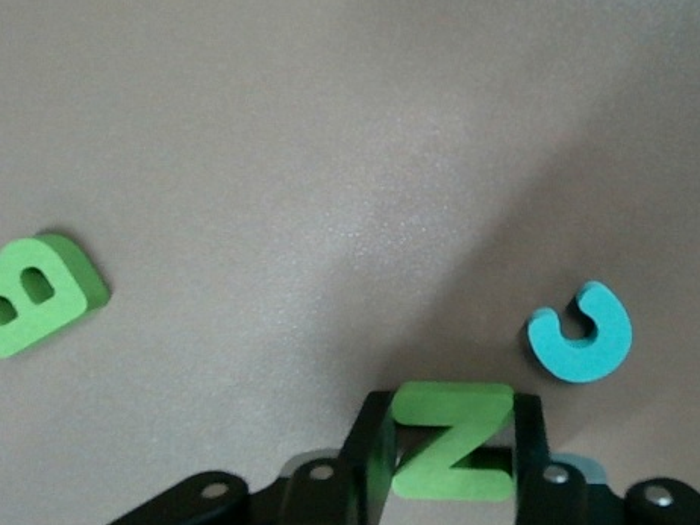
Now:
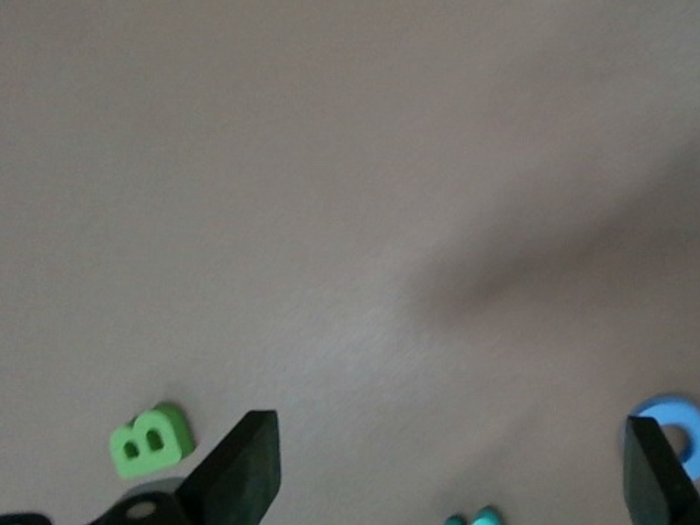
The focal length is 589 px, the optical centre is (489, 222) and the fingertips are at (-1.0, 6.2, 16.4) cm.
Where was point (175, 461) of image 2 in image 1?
[80, 312]
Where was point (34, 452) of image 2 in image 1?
out of view
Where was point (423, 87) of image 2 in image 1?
out of view
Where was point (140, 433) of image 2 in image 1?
[10, 273]
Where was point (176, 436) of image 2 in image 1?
[72, 272]
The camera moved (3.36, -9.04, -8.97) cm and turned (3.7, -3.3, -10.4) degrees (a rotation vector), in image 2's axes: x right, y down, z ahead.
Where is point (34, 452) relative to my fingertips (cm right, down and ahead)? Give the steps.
Same point in image 1: out of view, so can't triangulate
Depth by eye: about 26.3 cm
Right of the camera: about -20.6 cm
Down from the camera: about 10.4 cm
Offset = (right, down, depth) - fingertips = (-20.6, 10.4, 26.3) - (-1.0, 6.2, 16.4) = (-19.6, 4.2, 9.9) cm
Between the fingers? no
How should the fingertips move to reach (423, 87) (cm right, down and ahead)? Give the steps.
Same point in image 1: out of view, so can't triangulate
Depth by eye: about 23.4 cm
Right of the camera = (x - centre x) * depth / focal length = (423 - 489) * 23.4 / 589 = -2.6 cm
Down from the camera = (y - centre y) * depth / focal length = (87 - 222) * 23.4 / 589 = -5.4 cm
Offset = (right, down, depth) - fingertips = (-2.6, -5.4, 23.4) - (-1.0, 6.2, 16.4) = (-1.6, -11.6, 7.0) cm
Between the fingers? no
